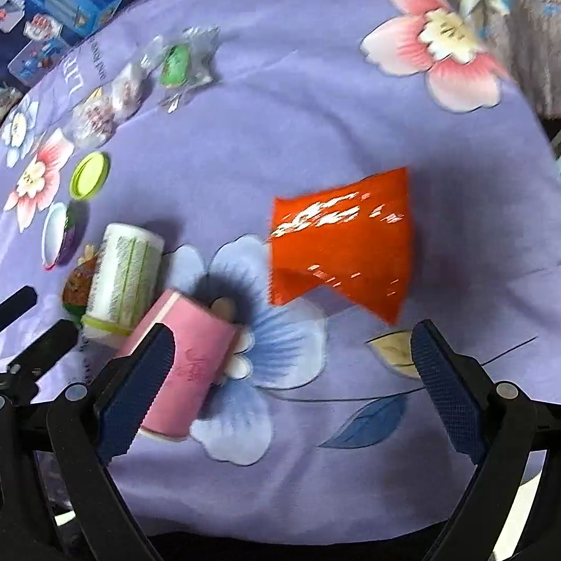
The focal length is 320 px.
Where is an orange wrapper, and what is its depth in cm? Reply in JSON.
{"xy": [342, 243], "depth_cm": 16.8}
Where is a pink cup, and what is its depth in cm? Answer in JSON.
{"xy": [183, 369], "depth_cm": 17.1}
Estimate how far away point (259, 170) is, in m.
0.24
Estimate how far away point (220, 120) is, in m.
0.27
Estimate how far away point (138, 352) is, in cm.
8.8
